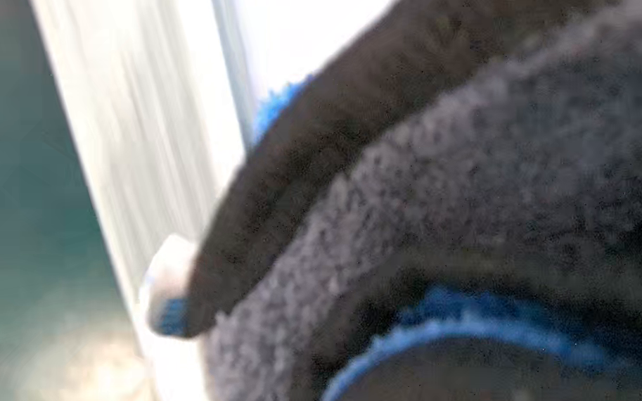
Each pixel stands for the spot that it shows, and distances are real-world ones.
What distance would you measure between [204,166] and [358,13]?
3.9 cm

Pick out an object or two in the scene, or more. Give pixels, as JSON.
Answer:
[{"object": "cloth", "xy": [640, 169]}]

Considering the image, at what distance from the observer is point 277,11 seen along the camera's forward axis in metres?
0.088

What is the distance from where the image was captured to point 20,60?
0.286ft

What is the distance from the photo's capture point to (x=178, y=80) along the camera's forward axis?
0.293 feet

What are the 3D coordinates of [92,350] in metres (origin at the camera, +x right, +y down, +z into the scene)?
(-0.042, 0.027, 0.099)

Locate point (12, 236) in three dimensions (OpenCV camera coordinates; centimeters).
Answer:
(-5.3, 0.6, 9.3)

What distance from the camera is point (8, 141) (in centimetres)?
9.0

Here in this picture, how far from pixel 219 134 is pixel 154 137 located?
0.036 ft

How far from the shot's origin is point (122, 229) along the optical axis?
94 mm

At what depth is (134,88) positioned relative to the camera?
0.292 ft

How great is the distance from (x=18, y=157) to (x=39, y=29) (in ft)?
0.068

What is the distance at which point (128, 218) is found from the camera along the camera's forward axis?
94 mm

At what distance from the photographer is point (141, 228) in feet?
0.310
